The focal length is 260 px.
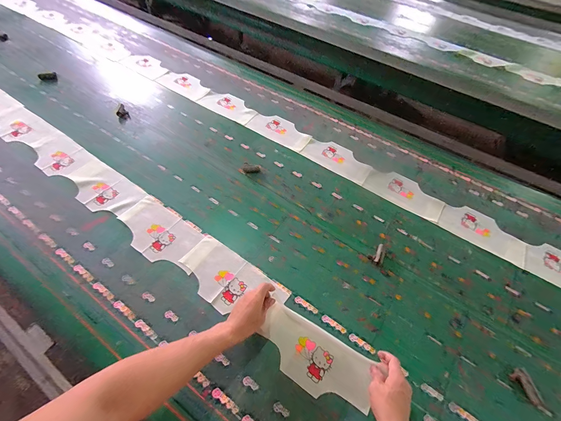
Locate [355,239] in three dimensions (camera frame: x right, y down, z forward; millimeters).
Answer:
(222, 85, 756)

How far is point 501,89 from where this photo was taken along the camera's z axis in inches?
52.17

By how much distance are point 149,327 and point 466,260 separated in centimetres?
84.6

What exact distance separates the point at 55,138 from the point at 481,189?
1.501 metres

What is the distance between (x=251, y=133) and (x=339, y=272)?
0.610m

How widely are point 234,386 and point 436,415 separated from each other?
41.7 cm

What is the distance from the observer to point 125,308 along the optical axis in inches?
23.75

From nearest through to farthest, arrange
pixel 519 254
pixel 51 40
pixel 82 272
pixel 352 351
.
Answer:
pixel 352 351 < pixel 82 272 < pixel 519 254 < pixel 51 40

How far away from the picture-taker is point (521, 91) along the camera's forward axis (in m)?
1.286

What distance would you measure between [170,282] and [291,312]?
1.007 feet

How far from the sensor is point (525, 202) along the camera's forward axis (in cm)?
85.7

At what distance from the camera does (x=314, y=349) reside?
56.9cm

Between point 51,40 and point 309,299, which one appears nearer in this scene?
point 309,299

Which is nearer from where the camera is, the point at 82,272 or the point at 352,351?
the point at 352,351

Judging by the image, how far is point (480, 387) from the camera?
0.556 m

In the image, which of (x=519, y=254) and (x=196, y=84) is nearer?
(x=519, y=254)

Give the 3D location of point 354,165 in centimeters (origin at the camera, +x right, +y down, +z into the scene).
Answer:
(26.3, -16.1, 91.3)

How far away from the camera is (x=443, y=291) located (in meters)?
0.686

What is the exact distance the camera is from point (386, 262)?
716 millimetres

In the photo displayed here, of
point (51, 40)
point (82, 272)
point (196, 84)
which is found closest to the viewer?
point (82, 272)

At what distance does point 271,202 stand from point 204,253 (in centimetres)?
25.5

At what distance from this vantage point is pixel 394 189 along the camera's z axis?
851 mm

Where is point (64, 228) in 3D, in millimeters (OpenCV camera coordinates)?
(-595, 49, 704)
